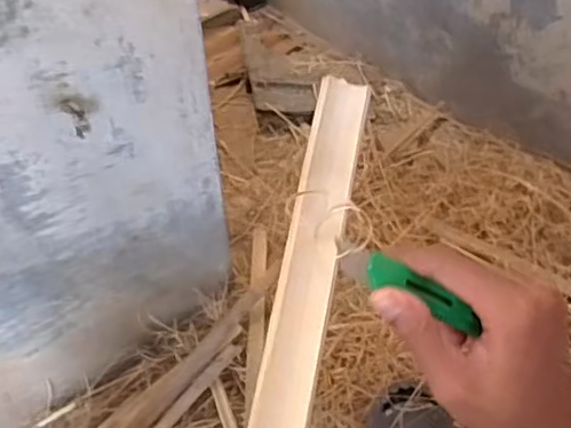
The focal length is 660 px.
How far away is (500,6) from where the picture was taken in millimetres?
1274

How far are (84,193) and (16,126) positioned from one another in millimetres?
142

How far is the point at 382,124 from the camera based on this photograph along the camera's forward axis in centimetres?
151.3

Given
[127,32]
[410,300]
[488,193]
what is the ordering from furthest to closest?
[488,193] > [127,32] > [410,300]

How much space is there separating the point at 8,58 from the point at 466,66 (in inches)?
40.01

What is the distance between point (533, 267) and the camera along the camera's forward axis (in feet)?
3.681

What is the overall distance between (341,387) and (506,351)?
0.698 meters

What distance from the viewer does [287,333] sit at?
338 mm

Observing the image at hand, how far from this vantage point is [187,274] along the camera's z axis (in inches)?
41.97

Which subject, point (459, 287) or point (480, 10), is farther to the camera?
point (480, 10)

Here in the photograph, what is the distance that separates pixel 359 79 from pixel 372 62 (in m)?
0.052

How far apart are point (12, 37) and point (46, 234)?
0.263 meters

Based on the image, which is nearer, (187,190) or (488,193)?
(187,190)

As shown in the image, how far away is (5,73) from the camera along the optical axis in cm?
67.0

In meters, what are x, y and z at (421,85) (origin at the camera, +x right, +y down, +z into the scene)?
(0.324, -0.306, 1.549)

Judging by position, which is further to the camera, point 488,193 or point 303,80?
point 303,80

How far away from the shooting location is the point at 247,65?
1574 millimetres

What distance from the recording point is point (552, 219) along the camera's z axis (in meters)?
1.190

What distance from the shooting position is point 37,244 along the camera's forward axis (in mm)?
825

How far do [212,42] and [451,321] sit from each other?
1417 millimetres

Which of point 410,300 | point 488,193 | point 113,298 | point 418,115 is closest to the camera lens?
point 410,300

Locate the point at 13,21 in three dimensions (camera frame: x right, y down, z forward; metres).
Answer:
(-0.261, -0.185, 0.645)

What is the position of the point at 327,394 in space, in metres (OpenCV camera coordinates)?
(0.065, 0.275, 1.002)
